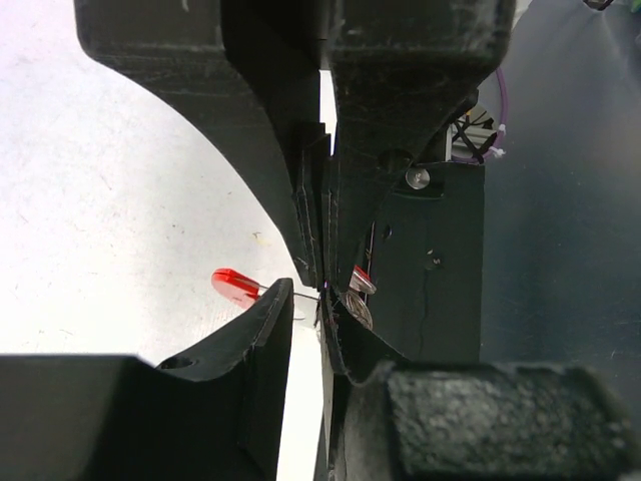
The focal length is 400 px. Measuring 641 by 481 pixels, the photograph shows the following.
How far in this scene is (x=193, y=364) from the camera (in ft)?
0.238

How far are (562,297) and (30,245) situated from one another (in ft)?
2.051

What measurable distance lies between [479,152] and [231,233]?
1.084 ft

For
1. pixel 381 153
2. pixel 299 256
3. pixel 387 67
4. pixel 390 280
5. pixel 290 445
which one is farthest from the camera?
pixel 390 280

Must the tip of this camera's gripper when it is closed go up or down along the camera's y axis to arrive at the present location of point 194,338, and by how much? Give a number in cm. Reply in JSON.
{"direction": "down", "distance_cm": 8.5}

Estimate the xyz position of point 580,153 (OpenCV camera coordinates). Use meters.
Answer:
(0.349, -0.121, 0.519)

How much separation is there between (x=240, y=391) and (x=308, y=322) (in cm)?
38.4

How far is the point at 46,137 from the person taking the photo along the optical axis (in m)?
0.483

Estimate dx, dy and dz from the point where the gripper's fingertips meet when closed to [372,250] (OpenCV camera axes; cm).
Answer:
(6.9, -1.1, 31.9)

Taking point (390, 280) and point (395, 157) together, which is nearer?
point (395, 157)

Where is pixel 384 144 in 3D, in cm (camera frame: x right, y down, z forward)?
(1.2, -1.8, 7.0)

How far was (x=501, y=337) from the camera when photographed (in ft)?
1.476

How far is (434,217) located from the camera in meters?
0.481

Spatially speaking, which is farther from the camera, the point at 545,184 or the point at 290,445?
the point at 545,184

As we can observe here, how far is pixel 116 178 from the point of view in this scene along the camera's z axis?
473 mm

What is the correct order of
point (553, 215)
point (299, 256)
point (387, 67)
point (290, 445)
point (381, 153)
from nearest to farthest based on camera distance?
point (387, 67)
point (381, 153)
point (299, 256)
point (290, 445)
point (553, 215)

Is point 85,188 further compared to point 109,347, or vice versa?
point 85,188

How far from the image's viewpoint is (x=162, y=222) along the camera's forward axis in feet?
1.515

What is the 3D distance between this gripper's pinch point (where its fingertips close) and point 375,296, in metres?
0.314

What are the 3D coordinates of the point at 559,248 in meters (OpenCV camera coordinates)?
(0.297, 0.004, 0.482)

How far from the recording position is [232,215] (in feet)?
1.536

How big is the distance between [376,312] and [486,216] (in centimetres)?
18.5

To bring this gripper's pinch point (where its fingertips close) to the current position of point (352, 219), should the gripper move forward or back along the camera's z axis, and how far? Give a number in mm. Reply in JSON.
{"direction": "back", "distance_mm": 46}

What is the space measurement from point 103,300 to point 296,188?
41.6 cm

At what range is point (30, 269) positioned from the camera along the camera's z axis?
0.440 m

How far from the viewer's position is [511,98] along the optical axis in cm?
53.5

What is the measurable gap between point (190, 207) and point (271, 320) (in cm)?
39.7
